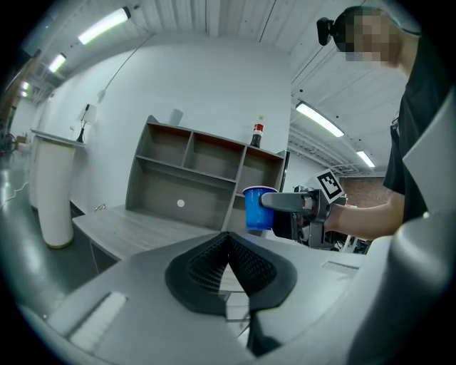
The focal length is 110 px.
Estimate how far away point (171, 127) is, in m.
0.538
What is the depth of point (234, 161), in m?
0.709
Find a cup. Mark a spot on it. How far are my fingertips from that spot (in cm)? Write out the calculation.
Where the fingertips would meet: at (235, 230), depth ≈ 11.0 cm
Cup: at (256, 209), depth ≈ 19.0 cm
Ahead = object depth − fingertip depth = 19.0 − 11.0 = 8.0 cm
Right of the fingertips ≈ 4.4 cm
Down from the fingertips ≈ -0.1 cm
Total distance = √(ahead² + right² + down²) = √(8.0² + 4.4² + (-0.1)²) = 9.1 cm
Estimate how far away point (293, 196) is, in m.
0.172
